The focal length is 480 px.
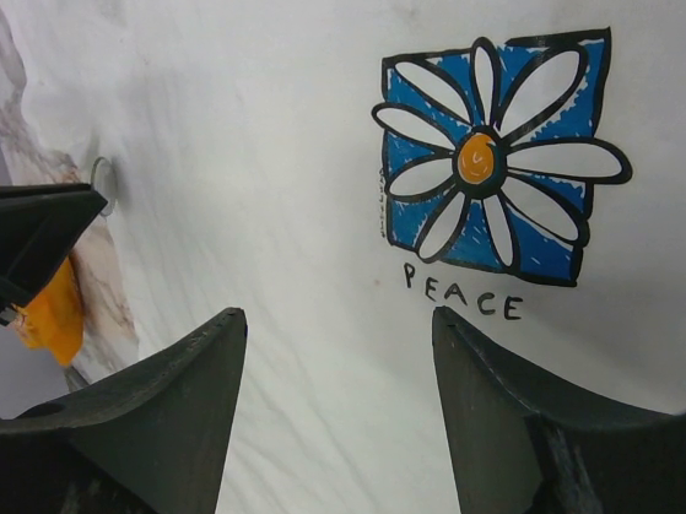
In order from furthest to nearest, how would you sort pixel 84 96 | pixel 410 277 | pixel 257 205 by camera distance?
pixel 84 96 → pixel 257 205 → pixel 410 277

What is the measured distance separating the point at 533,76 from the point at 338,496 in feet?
0.789

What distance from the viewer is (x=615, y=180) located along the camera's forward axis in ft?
0.395

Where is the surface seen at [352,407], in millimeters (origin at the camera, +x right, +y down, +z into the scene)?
(5, 74, 235)

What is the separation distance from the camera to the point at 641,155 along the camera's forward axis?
0.375ft

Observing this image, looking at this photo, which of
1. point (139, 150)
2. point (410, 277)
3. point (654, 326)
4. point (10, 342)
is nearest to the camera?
point (654, 326)

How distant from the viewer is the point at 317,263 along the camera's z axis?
0.726 feet

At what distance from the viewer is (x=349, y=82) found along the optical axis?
175 millimetres

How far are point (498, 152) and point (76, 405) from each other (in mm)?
122

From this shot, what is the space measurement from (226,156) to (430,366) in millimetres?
146

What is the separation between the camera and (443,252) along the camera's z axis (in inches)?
6.62

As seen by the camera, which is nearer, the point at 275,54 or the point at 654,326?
the point at 654,326

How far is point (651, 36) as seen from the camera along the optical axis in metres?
0.105

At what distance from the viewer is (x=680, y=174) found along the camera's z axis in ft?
0.361

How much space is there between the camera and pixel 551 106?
0.412 feet

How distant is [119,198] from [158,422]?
0.328 metres

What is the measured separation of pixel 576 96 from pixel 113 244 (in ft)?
1.328

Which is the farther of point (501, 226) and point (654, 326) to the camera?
point (501, 226)

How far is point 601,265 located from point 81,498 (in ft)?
0.419

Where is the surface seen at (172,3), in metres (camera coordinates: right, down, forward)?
(-0.084, -0.126, 0.238)

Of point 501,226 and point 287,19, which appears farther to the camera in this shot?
point 287,19

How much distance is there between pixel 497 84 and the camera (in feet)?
0.441

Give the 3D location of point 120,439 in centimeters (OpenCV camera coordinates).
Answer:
(-3.3, 2.7, 7.2)
